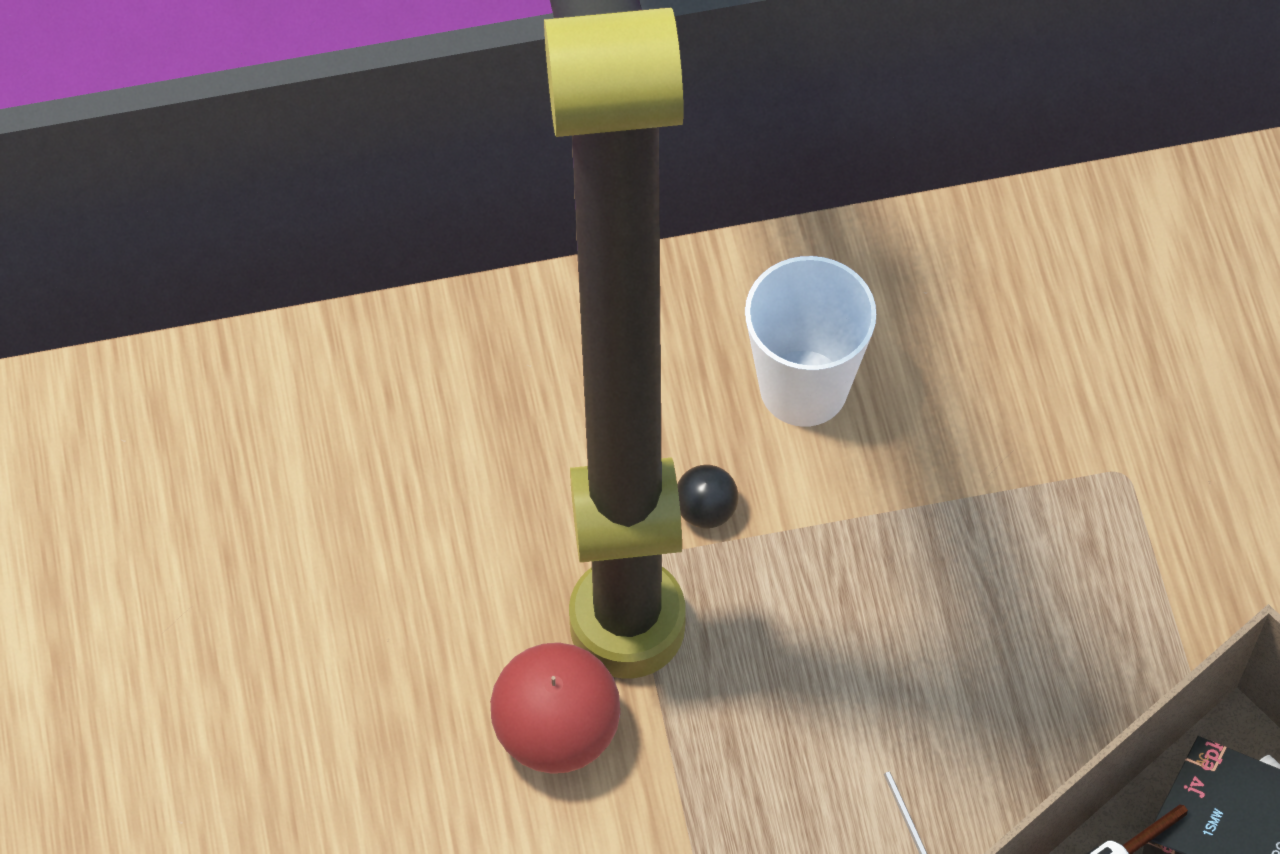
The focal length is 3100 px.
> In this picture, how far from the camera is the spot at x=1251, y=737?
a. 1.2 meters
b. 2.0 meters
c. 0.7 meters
b
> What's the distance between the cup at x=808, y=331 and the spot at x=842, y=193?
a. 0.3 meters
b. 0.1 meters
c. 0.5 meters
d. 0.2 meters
a
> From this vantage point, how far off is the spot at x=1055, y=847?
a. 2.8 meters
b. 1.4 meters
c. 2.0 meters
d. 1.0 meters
c
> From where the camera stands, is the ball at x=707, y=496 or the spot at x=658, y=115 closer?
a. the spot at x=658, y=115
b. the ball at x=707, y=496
a
